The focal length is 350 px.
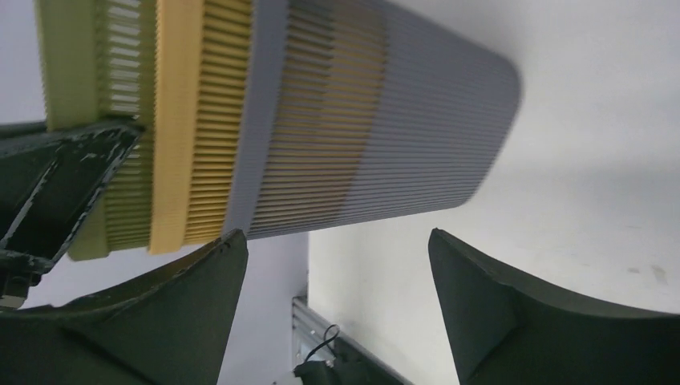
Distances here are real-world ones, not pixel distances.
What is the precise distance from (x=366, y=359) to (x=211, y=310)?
549 millimetres

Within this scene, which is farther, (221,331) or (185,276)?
(221,331)

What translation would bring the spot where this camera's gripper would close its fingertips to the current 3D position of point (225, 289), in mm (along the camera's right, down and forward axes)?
(-38, 15, -27)

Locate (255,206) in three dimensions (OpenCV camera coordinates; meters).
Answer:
(-0.054, 0.005, 0.234)

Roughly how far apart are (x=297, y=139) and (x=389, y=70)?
3.34 inches

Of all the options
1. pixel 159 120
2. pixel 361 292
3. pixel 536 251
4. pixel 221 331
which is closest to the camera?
pixel 221 331

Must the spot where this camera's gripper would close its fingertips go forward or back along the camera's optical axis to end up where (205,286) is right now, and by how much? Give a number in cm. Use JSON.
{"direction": "back", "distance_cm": 4.5}

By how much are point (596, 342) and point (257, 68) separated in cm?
18.7

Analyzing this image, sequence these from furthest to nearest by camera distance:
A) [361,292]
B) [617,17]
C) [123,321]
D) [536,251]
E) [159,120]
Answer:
[361,292] → [536,251] → [617,17] → [159,120] → [123,321]

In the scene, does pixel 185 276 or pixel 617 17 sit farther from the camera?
pixel 617 17

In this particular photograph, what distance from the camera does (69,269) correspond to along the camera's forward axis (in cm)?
64.9

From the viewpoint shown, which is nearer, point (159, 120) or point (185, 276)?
point (185, 276)

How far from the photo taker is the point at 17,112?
0.596m

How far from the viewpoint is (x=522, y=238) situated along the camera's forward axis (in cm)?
35.9

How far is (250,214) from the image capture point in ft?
0.771

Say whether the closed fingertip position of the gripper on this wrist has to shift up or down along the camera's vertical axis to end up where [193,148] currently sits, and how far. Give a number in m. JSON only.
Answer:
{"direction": "up", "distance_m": 0.047}

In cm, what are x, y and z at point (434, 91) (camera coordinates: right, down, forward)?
(8.1, -8.8, 27.9)

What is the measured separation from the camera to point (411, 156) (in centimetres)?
30.0

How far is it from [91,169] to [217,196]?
7.0cm

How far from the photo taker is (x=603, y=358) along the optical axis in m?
0.052

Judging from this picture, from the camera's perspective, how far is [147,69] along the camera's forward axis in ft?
0.561

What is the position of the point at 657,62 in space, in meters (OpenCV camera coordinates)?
(0.255, -0.108, 0.265)

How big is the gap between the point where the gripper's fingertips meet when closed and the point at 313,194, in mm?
112

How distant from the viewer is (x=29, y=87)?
603 mm

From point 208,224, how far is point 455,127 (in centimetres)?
22.8

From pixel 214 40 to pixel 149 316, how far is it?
153mm

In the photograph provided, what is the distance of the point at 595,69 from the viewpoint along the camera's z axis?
11.79 inches
